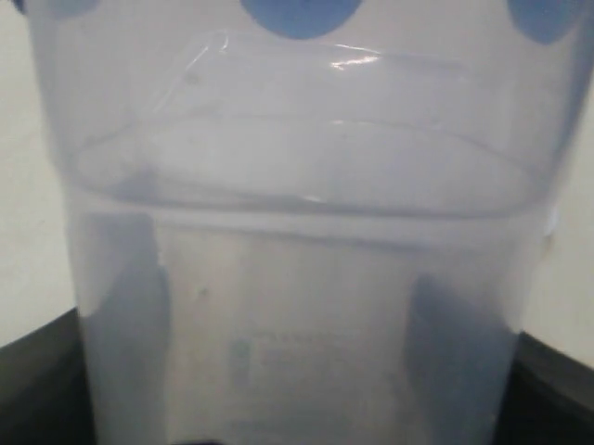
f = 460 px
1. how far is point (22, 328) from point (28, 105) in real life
0.18m
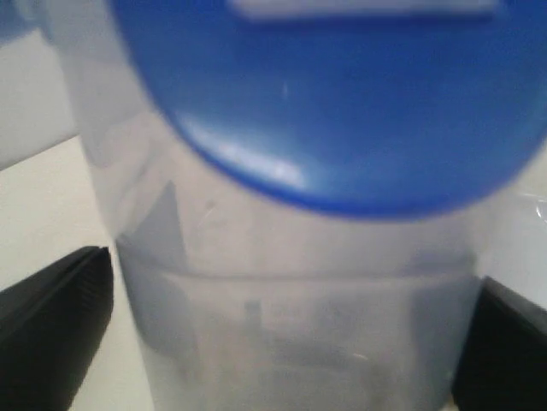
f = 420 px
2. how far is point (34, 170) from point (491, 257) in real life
0.39m
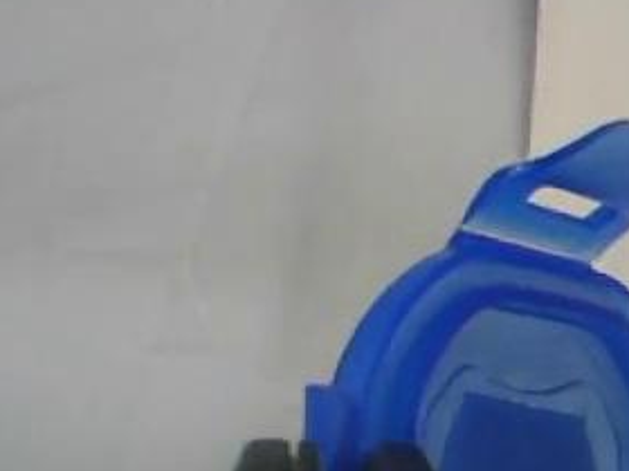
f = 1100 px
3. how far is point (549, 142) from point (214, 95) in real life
0.18m
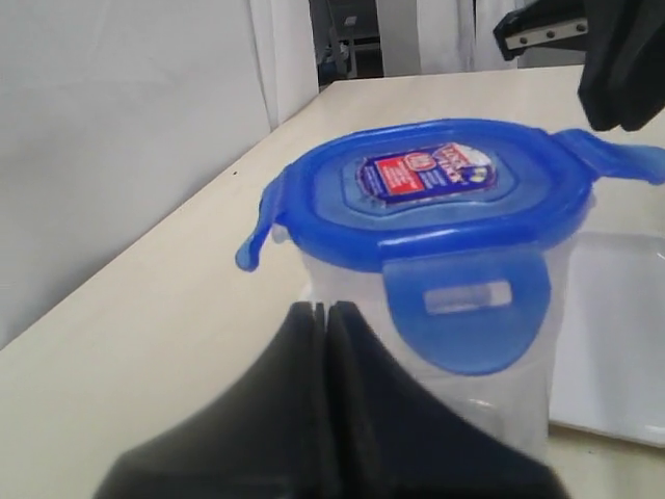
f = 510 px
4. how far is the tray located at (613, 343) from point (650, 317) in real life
0.04m
